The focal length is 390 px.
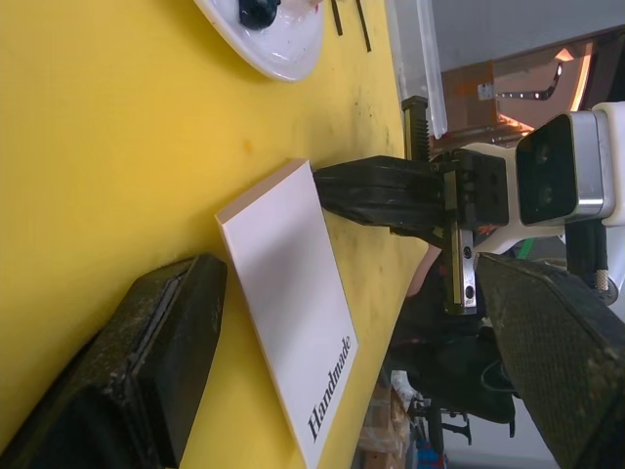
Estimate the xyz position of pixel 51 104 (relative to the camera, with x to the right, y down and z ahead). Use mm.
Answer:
(-46, -23, 65)

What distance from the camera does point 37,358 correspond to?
0.061 meters

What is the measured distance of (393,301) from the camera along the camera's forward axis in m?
0.295

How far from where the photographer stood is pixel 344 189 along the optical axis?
0.531 ft

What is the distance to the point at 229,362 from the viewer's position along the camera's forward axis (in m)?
0.102

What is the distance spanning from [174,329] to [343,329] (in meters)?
0.103

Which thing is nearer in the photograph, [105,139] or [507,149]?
[105,139]

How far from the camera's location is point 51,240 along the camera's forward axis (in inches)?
2.52

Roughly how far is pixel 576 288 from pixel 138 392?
7.8 centimetres

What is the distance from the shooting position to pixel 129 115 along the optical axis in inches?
3.08

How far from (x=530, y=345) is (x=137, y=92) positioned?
0.316ft

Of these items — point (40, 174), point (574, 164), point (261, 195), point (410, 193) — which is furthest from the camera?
point (410, 193)

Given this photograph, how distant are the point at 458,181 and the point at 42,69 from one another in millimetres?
163

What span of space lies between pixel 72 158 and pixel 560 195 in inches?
6.29

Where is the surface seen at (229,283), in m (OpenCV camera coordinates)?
(-0.023, 0.013, 0.103)

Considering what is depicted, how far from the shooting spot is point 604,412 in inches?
2.28

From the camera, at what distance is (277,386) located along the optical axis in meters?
0.107

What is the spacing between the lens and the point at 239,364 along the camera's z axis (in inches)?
4.19

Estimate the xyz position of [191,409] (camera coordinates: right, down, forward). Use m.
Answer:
(-0.024, 0.033, 0.073)

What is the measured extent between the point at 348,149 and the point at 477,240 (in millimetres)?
87

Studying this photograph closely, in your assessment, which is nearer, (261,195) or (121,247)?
(121,247)

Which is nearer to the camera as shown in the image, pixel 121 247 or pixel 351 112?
pixel 121 247

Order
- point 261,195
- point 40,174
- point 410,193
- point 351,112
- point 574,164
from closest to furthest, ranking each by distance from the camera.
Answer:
1. point 40,174
2. point 261,195
3. point 574,164
4. point 410,193
5. point 351,112
